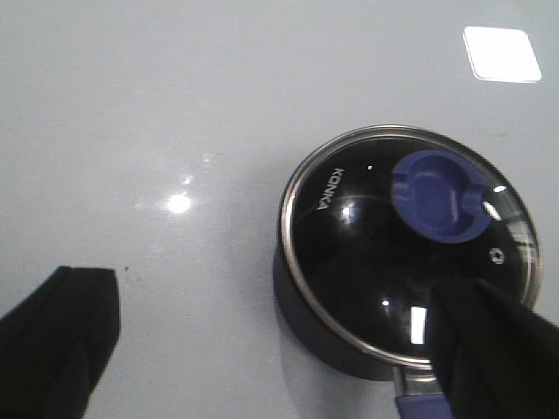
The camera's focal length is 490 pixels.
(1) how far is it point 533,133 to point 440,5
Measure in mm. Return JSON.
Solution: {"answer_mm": 196}
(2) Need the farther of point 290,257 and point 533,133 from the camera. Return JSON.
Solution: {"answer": "point 533,133"}
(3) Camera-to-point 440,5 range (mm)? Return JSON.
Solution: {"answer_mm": 583}
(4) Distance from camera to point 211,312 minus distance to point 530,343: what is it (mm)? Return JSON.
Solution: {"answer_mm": 290}
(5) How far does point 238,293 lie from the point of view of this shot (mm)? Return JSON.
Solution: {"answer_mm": 388}
